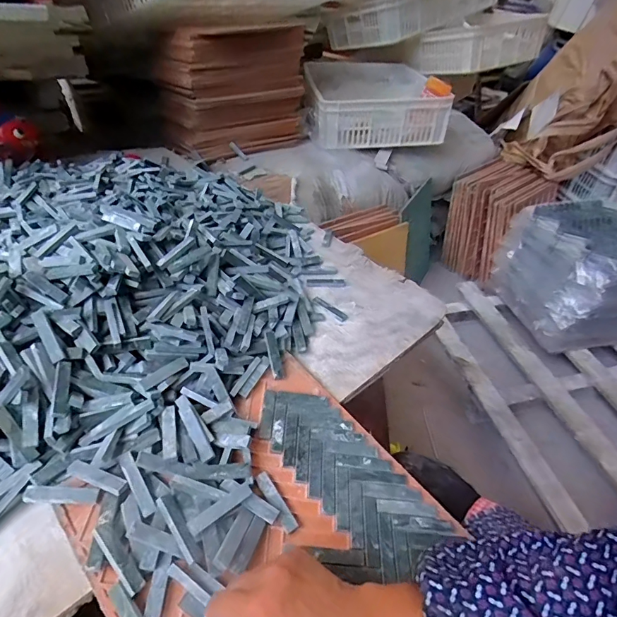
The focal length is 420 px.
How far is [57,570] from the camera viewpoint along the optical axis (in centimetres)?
36.2

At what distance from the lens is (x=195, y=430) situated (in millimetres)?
428

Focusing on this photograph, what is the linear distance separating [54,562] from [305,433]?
0.257 m

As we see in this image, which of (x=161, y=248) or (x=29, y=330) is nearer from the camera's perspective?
(x=29, y=330)

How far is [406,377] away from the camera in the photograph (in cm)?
113.9

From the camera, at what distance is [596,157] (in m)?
1.534

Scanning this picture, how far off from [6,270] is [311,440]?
0.407 m

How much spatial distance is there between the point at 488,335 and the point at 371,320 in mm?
799

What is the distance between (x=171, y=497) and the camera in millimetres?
392

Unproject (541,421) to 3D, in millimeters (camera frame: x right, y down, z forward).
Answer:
(582, 283, 1039)

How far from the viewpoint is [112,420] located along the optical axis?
0.425 meters

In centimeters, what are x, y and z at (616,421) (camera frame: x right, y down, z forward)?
(74.8, 27.3, 100.8)

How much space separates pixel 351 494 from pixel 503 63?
212.1 centimetres

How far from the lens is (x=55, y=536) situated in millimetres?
380

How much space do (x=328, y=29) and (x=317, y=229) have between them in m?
1.205

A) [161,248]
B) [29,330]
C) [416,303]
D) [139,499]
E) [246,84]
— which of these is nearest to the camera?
[139,499]

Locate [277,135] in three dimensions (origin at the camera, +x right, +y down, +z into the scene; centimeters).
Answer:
(-8.5, -47.9, 115.2)

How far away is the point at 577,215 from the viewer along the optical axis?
1.187 meters

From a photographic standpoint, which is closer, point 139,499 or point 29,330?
point 139,499

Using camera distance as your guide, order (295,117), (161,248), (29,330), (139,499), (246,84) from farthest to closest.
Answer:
1. (295,117)
2. (246,84)
3. (161,248)
4. (29,330)
5. (139,499)

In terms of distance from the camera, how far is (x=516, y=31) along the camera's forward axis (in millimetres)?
1716

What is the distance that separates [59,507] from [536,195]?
1626mm

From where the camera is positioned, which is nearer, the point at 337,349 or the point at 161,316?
the point at 161,316
